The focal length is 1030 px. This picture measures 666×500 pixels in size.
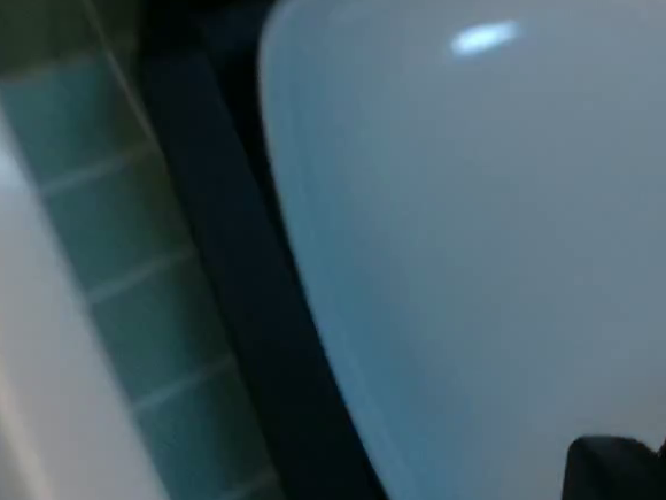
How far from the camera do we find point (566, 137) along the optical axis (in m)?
0.413

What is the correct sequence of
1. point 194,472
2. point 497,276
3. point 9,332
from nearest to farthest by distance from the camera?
point 9,332, point 194,472, point 497,276

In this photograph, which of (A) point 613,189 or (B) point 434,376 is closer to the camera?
(B) point 434,376

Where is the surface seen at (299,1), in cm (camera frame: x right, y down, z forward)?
(-1.2, -8.9, 37.1)

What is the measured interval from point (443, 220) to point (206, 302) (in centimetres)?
9.6

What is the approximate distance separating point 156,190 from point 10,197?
0.163 meters

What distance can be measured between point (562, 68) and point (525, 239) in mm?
76

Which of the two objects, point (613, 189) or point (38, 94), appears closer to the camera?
point (38, 94)

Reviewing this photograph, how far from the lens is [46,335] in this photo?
17.4 cm

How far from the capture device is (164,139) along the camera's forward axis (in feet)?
1.067

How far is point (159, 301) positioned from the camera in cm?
33.2

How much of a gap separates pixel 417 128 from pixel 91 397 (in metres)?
0.235

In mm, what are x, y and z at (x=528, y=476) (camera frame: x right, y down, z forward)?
(67, 78, 366)

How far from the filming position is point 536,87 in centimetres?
41.3

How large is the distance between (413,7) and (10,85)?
6.17 inches

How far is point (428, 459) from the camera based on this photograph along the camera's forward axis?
13.89 inches

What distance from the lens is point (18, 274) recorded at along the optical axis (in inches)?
6.87

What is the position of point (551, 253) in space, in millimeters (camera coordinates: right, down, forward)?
(81, 1, 395)

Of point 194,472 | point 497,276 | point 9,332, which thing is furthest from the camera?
point 497,276

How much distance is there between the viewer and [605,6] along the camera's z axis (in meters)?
0.435

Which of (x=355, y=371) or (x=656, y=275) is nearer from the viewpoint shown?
(x=355, y=371)

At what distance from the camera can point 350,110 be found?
0.376 meters
